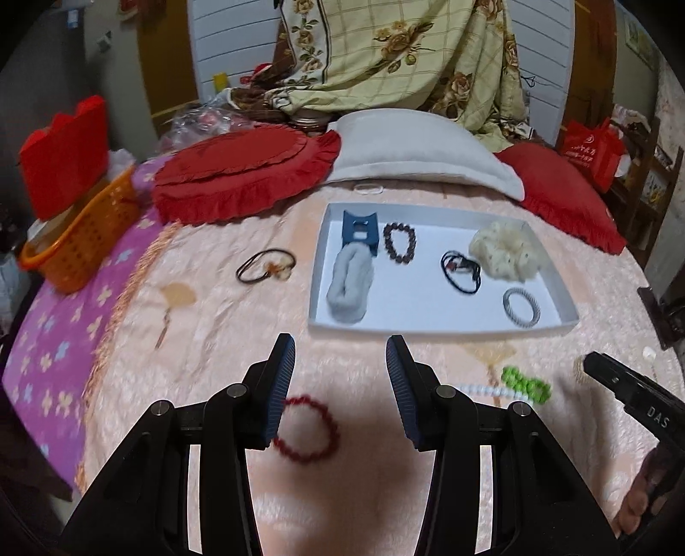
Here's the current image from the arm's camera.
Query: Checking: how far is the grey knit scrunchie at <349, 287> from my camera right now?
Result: 25.6 centimetres
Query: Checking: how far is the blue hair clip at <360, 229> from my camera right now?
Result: 35.7 centimetres
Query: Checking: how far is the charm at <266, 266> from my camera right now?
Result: 32.4 centimetres
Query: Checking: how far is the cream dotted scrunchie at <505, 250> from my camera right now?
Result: 30.7 centimetres
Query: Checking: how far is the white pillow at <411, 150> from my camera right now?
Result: 42.0 centimetres
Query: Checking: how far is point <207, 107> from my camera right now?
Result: 75.3 centimetres
